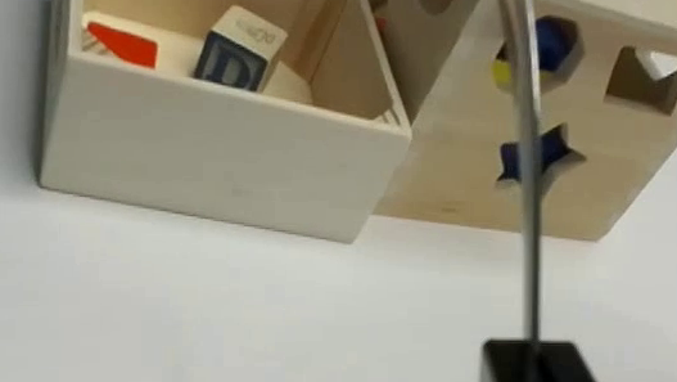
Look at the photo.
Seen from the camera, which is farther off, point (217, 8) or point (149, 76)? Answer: point (217, 8)
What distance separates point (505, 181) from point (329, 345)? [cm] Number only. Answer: 13.6
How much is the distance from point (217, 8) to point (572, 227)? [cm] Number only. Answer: 20.5
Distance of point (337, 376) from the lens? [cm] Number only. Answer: 34.9
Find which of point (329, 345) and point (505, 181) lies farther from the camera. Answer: point (505, 181)
